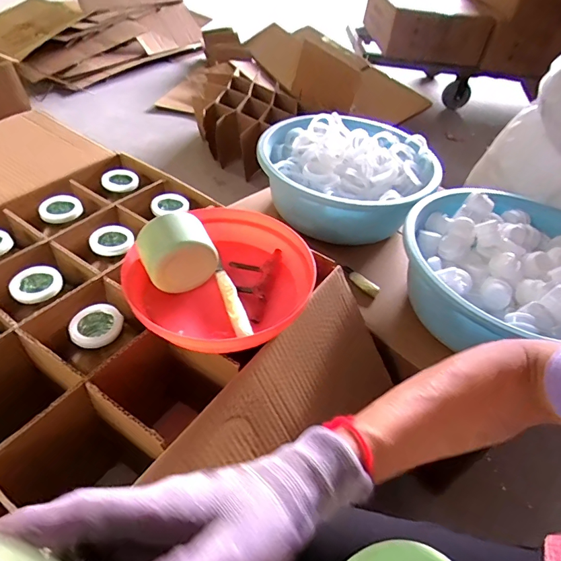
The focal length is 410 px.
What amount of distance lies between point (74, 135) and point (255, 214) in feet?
1.453

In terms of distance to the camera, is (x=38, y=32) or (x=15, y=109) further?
(x=38, y=32)

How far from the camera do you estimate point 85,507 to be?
0.187 m

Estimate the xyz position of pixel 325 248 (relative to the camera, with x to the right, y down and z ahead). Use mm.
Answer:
(100, -70, 912)

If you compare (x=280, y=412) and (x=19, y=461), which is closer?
(x=19, y=461)

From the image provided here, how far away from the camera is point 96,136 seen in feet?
5.947

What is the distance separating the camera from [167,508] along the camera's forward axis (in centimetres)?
19.3

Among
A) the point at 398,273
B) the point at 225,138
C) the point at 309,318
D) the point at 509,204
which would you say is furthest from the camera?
the point at 225,138

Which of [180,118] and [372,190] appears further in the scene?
[180,118]

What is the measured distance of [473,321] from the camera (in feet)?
1.877

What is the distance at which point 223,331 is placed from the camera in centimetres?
49.2

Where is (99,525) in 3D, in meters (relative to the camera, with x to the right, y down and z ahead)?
(-0.081, 0.109, 0.185)

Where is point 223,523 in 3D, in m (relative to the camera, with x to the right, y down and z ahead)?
(-0.026, 0.112, 0.191)

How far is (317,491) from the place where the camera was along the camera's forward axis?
0.733 feet

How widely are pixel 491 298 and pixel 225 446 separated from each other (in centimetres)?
47.8

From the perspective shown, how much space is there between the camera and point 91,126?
6.016ft

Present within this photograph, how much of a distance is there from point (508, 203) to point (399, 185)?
0.756ft

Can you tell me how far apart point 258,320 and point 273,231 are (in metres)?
0.148

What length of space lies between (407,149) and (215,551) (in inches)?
39.90

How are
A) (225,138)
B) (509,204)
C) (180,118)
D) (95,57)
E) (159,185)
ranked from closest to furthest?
1. (159,185)
2. (509,204)
3. (225,138)
4. (180,118)
5. (95,57)

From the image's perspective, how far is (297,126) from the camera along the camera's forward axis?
1005 millimetres

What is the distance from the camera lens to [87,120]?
187.0 centimetres

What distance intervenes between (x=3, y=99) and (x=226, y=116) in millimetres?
819
